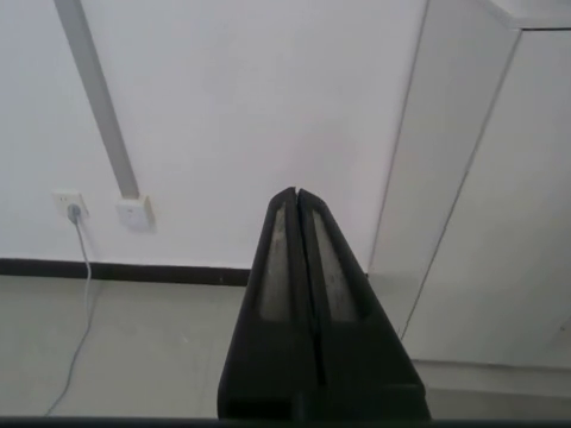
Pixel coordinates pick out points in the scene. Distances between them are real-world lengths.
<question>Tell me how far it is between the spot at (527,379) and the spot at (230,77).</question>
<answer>Around 0.819 meters.</answer>
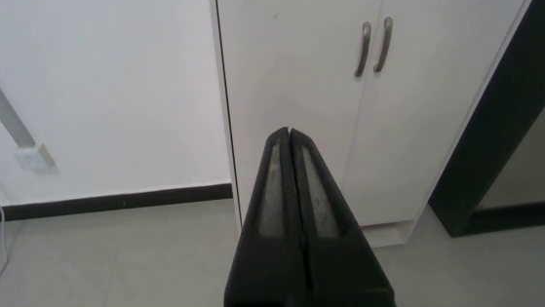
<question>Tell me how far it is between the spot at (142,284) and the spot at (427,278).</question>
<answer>Around 0.757 meters.</answer>
